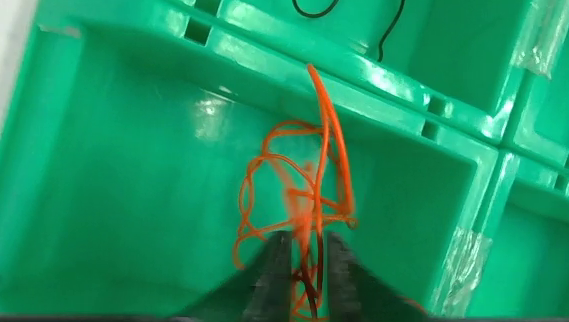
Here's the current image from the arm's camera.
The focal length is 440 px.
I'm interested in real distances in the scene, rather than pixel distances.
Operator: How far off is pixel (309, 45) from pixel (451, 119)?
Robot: Somewhere around 62mm.
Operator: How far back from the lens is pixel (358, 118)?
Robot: Somewhere near 156mm.
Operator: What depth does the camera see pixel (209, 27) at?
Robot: Approximately 138mm.
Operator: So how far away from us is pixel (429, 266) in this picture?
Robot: The camera is 168mm from pixel (429, 266).
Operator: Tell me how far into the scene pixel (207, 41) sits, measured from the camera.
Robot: That's 139mm.
